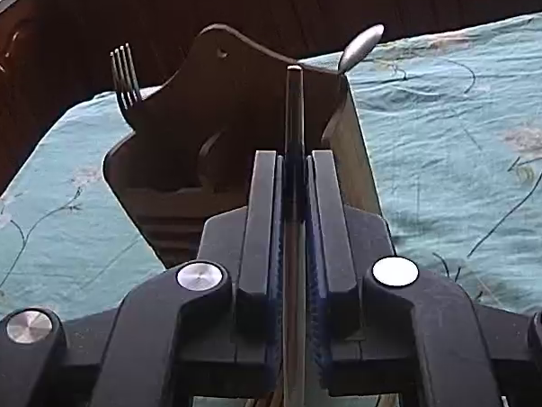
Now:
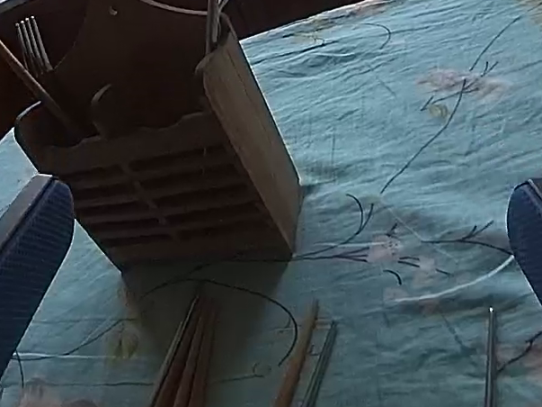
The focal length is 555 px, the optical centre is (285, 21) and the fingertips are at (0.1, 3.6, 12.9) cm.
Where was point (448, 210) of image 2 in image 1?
[533, 284]
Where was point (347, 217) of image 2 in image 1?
[433, 277]
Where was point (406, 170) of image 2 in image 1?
[493, 235]
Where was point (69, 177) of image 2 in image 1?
[161, 218]
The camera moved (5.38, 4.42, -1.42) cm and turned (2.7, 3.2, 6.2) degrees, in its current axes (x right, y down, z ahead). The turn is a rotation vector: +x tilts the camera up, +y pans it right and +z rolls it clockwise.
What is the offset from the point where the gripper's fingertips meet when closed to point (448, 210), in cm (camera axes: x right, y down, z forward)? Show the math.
Same point in image 1: (533, 284)
Lens distortion: too large to triangulate
Depth ≈ 28.3 cm
Right of the camera ≈ 9.0 cm
Down from the camera ≈ 10.4 cm
Offset = (right, down, depth) - fingertips = (9.0, 10.4, 28.3) - (0.1, 3.6, 12.9) = (8.9, 6.8, 15.4) cm
If I closed now, would that point be between the fingertips? no
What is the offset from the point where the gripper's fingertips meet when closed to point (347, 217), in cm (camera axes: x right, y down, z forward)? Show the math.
Same point in image 1: (433, 277)
Lens distortion: too large to triangulate
Depth ≈ 31.7 cm
Right of the camera ≈ 3.7 cm
Down from the camera ≈ 11.8 cm
Offset = (right, down, depth) - fingertips = (3.7, 11.8, 31.7) - (0.1, 3.6, 12.9) = (3.6, 8.2, 18.8) cm
If I closed now, would that point be between the fingertips? no
